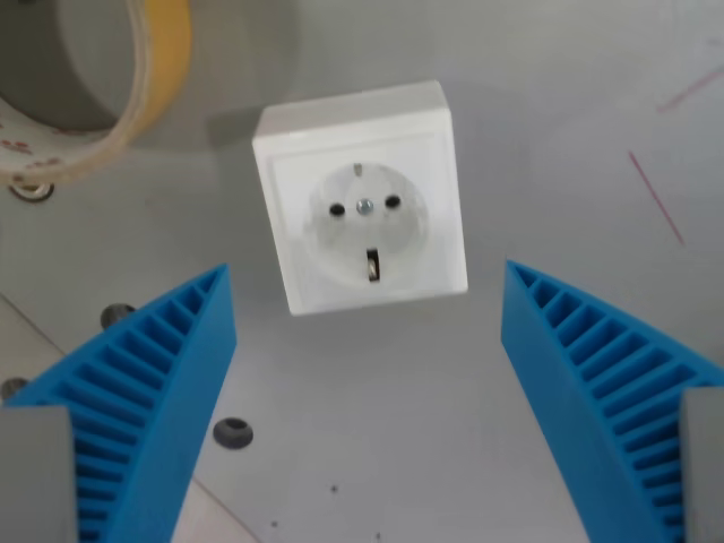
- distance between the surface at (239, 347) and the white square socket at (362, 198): 0.10 m
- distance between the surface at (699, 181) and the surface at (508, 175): 0.07 m
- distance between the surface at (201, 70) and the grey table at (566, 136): 0.13 m
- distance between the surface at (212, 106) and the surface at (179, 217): 0.04 m
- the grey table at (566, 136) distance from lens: 0.25 m
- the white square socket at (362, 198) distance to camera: 0.23 m
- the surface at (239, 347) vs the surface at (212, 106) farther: the surface at (239, 347)
